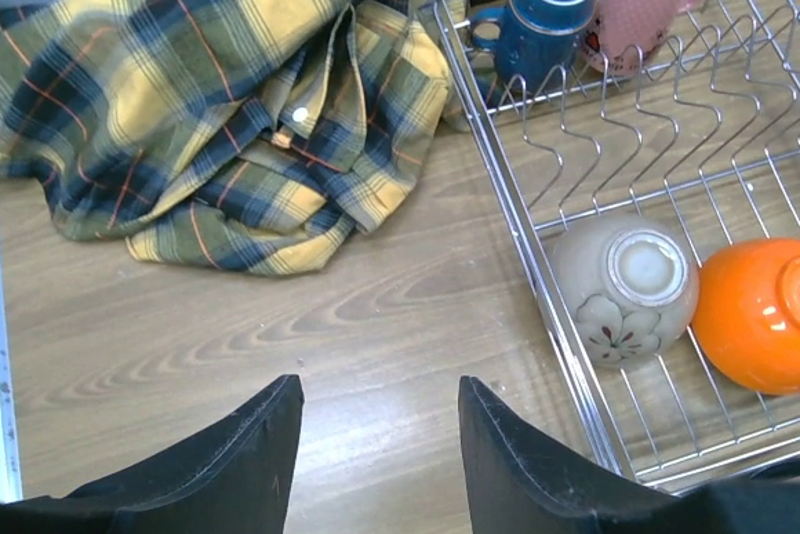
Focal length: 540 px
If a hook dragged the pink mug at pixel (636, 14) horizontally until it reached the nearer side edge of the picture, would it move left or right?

right

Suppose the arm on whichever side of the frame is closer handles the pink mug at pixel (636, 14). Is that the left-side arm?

no

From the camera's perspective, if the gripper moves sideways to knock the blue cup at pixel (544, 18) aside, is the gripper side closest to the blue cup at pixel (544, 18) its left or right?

right

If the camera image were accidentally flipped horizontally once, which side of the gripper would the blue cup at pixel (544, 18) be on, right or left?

left

